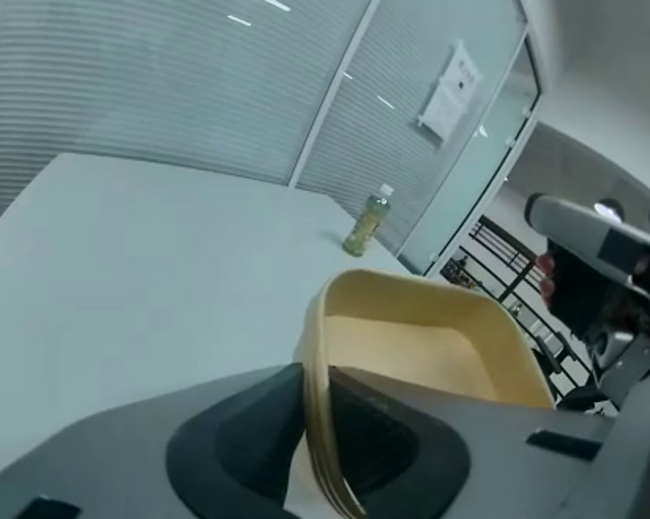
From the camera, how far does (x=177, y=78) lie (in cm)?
48.3

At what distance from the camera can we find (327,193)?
1.056 metres

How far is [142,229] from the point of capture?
1.224ft

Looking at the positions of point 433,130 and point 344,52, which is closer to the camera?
point 344,52

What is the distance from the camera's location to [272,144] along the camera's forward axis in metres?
0.776

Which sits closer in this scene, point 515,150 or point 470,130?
point 470,130

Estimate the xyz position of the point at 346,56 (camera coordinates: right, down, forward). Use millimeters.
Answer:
(87, -704, 672)

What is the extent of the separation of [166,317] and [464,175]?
1937 mm

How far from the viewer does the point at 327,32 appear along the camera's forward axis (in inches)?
23.35

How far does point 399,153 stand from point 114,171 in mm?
1173

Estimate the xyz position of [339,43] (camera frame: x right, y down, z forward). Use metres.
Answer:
(0.065, -0.730, 0.637)

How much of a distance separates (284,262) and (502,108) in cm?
197.8

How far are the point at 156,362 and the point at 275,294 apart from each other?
224 mm

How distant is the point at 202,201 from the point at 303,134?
1.553 feet

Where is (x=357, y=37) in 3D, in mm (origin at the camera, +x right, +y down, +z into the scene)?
(127, -765, 637)

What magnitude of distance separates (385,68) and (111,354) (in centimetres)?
114.7

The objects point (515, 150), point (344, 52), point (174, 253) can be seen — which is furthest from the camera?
point (515, 150)

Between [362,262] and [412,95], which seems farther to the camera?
[412,95]

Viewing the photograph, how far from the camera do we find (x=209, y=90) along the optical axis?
1.815ft

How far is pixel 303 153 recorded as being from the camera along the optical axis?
2.806ft

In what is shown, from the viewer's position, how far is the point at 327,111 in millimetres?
793

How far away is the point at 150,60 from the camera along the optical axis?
1.351 feet

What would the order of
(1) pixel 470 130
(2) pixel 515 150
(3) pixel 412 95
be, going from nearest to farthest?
(3) pixel 412 95
(1) pixel 470 130
(2) pixel 515 150
